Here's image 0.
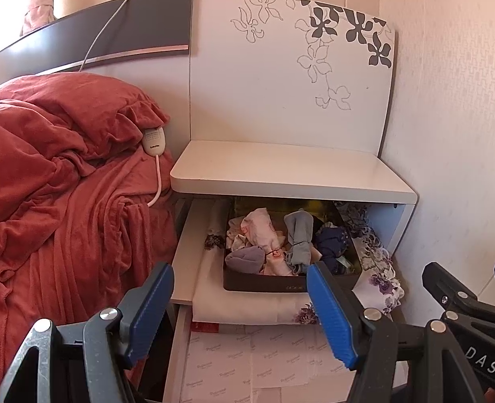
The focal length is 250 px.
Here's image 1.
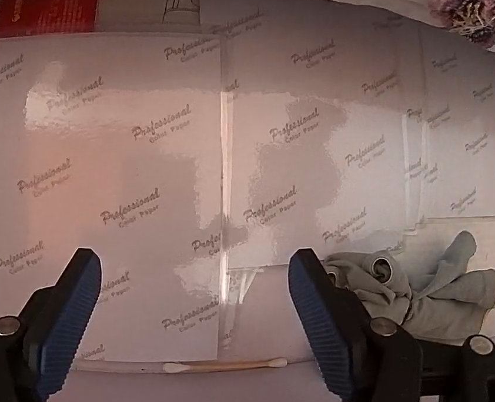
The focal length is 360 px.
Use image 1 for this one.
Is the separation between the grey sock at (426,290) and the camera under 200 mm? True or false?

False

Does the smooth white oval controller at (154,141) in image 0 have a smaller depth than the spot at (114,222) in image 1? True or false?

False

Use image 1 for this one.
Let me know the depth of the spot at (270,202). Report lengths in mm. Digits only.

227

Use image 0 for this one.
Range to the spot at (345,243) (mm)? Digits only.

467

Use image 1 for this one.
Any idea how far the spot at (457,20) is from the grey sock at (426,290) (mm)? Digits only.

191

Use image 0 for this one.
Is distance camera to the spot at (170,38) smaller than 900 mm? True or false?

True

